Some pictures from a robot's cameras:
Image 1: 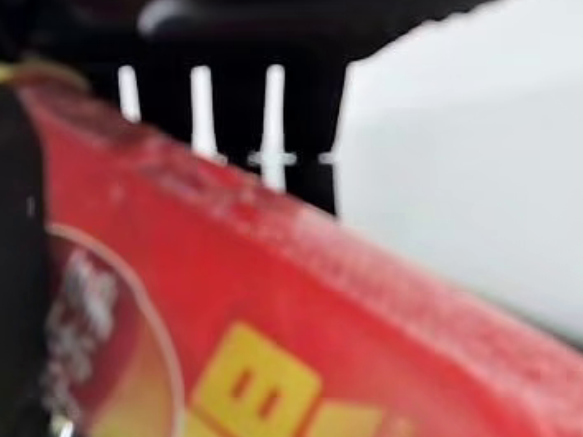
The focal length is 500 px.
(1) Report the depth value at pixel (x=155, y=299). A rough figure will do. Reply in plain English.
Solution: The camera is separated from pixel (x=155, y=299) by 7 centimeters.
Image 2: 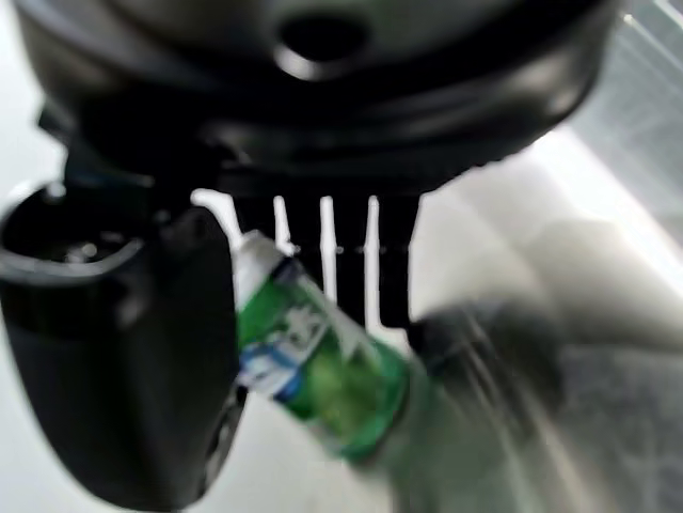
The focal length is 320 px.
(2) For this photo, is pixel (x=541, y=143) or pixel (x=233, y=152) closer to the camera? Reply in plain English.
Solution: When pixel (x=541, y=143) and pixel (x=233, y=152) are compared by distance to the camera, the closer is pixel (x=233, y=152).
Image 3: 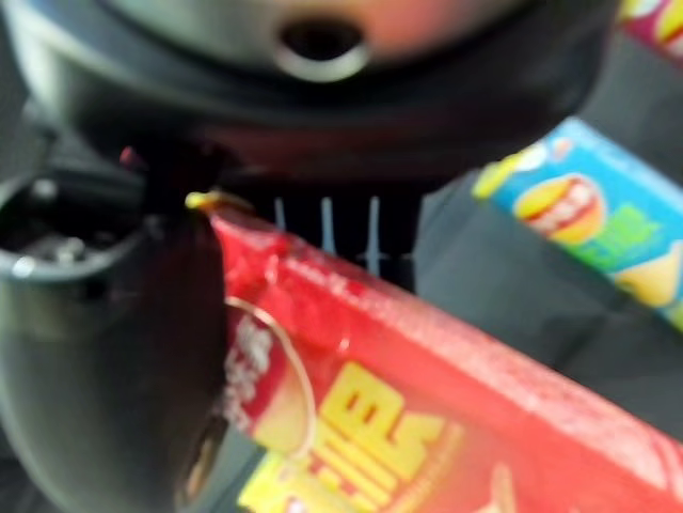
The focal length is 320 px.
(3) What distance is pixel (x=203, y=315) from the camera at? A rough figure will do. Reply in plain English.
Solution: Pixel (x=203, y=315) lies at roughly 7 centimeters from the camera.
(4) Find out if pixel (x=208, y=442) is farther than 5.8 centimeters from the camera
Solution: Yep
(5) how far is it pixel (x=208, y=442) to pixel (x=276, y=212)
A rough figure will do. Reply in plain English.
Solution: Pixel (x=276, y=212) lies at a distance from pixel (x=208, y=442) of about 7 centimeters.
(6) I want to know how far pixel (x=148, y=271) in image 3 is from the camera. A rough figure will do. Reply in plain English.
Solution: Along the camera's viewing axis, pixel (x=148, y=271) in image 3 is 6 centimeters out.
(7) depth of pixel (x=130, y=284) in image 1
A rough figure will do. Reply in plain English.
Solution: The distance from the camera to pixel (x=130, y=284) in image 1 is 7 centimeters.
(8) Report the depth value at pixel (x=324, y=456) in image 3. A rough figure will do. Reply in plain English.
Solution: The camera sees pixel (x=324, y=456) in image 3 at a depth of 9 centimeters.
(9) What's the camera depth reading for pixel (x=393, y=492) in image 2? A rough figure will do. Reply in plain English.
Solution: The depth of pixel (x=393, y=492) in image 2 is 14 centimeters.
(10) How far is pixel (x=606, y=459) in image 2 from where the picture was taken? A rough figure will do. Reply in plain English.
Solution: The distance from the camera to pixel (x=606, y=459) in image 2 is 12 centimeters.
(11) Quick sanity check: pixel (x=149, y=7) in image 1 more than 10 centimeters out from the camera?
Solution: Nope
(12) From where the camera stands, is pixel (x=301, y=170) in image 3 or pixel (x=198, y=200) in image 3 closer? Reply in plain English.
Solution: Looking at pixel (x=301, y=170) in image 3 and pixel (x=198, y=200) in image 3, what sits nearer the lens is pixel (x=301, y=170) in image 3.
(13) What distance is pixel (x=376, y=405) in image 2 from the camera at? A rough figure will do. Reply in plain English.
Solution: The range from the camera to pixel (x=376, y=405) in image 2 is 12 centimeters.
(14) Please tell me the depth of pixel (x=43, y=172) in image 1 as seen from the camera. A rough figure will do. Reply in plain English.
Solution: From the lens, pixel (x=43, y=172) in image 1 is about 7 centimeters away.
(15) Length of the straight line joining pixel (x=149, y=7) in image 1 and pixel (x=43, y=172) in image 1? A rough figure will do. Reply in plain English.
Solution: The straight-line distance between pixel (x=149, y=7) in image 1 and pixel (x=43, y=172) in image 1 is 3 centimeters.
